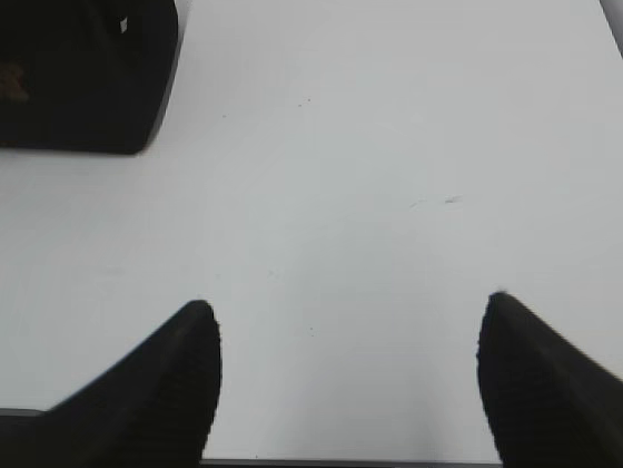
Relative to the gripper, the bag at (77, 57) is on the left.
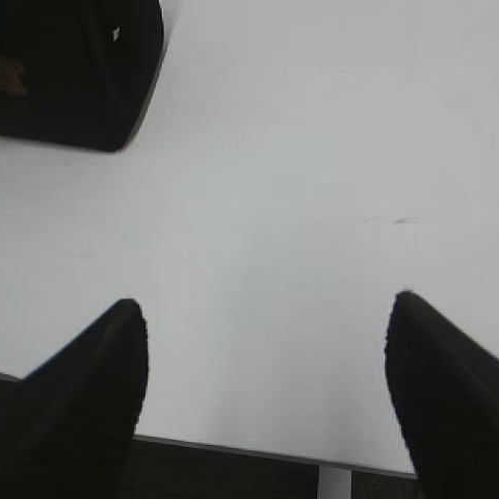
Relative to the gripper, the bag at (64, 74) is on the left.
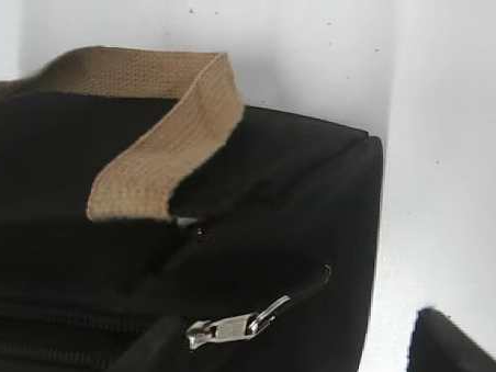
Relative to the gripper, the zipper at (235, 325) is on the left.
